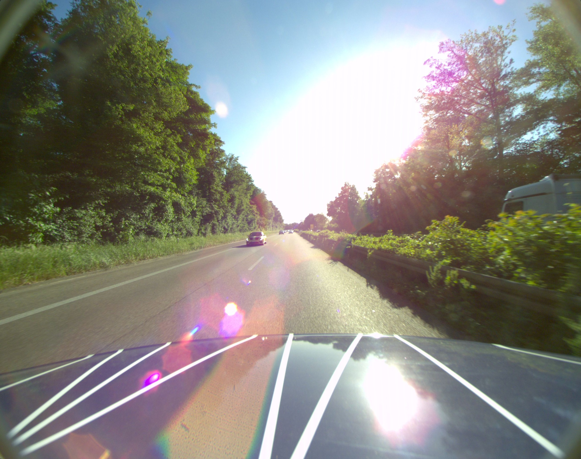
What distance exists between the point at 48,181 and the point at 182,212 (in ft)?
37.7

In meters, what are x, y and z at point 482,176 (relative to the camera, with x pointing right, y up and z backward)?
(21.01, 6.04, -22.52)

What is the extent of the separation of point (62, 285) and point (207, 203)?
22.8m

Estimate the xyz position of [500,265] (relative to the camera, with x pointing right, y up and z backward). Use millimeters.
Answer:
(4128, -670, -4024)

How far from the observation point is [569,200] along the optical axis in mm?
7953

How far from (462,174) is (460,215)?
14.8 feet

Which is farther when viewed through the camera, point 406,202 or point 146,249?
point 406,202

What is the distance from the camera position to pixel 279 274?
25.3 ft

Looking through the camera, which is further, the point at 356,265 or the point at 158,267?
the point at 158,267

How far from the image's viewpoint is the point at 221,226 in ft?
116

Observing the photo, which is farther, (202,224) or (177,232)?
(202,224)

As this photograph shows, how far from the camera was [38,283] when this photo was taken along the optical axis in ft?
22.5

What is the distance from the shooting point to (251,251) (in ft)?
52.5

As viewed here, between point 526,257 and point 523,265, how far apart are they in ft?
0.84

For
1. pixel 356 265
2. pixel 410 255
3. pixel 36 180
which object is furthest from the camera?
pixel 36 180

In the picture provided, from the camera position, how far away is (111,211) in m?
14.1

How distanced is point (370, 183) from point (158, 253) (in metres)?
44.5

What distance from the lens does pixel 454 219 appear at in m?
23.4

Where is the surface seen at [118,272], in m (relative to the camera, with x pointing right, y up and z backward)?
(-7.88, -1.84, -9.31)

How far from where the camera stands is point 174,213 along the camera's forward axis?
21.4 m

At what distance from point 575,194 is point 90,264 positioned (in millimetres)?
19628

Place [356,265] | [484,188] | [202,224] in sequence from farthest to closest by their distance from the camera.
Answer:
[202,224] > [484,188] > [356,265]

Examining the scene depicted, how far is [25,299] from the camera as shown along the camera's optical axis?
18.4 ft
